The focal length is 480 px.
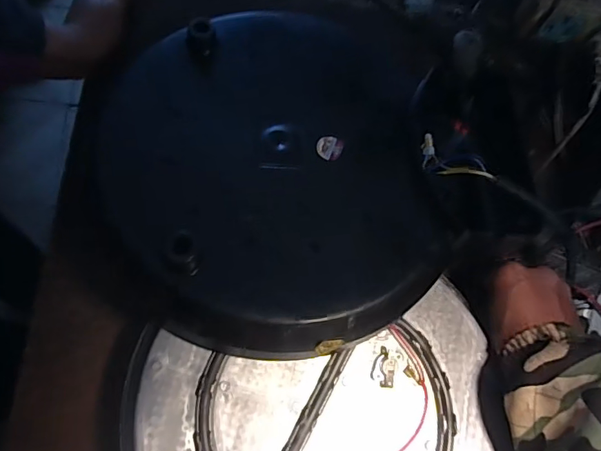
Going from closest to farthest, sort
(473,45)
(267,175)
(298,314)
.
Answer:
(298,314), (267,175), (473,45)

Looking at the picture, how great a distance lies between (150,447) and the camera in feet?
1.199

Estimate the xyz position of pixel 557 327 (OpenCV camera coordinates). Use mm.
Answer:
(197, 79, 392)

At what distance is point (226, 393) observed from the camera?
38.3 centimetres

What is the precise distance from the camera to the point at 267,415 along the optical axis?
38.7 cm

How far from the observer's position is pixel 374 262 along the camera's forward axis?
1.235 feet

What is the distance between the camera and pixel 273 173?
1.296ft

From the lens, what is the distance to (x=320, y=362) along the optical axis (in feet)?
1.328

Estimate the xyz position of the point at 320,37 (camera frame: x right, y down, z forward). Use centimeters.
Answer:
(1.8, -18.2, 46.8)

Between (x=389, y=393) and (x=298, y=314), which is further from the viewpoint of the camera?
(x=389, y=393)

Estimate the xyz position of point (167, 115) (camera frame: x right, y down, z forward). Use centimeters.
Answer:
(-11.2, -9.3, 39.4)

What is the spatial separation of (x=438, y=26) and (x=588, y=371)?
0.389m

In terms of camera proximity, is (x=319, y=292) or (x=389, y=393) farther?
(x=389, y=393)

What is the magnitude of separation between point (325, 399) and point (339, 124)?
0.759ft

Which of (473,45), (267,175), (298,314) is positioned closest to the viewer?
(298,314)

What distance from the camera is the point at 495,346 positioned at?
1.383 feet

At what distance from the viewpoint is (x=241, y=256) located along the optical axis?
14.26 inches

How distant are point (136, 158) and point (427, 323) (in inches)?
10.99

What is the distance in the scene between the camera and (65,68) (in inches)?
18.42

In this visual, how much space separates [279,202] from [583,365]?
244 millimetres

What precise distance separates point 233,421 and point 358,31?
383mm

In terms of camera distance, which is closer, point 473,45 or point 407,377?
point 407,377

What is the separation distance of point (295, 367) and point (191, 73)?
27.3 cm
